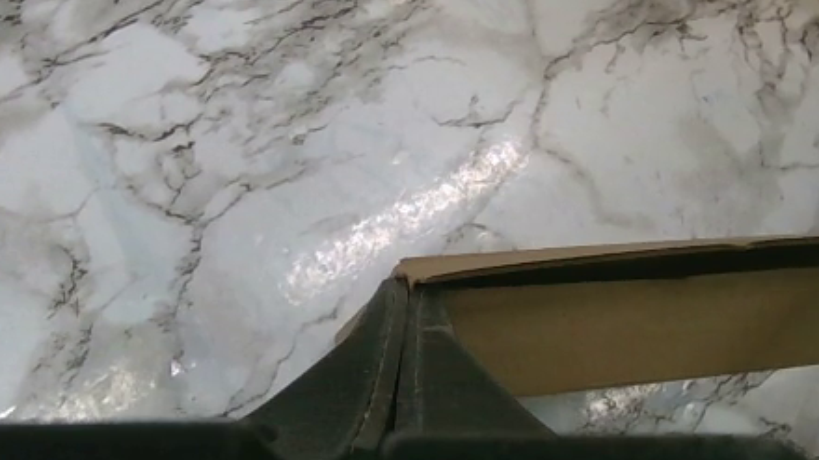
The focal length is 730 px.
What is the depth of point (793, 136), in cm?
30.7
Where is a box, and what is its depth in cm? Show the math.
Pixel: (678, 324)
Opposite edges: (663, 244), (671, 380)
Apparent size = √((671 - 663)² + (380 - 244)²) = 136 px
Physical size ≈ 3.1 cm
Distance = focal length · physical size / apparent size = 730 · 3.1 / 136 = 16.6 cm
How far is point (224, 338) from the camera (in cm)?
22.2
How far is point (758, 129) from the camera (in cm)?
30.3
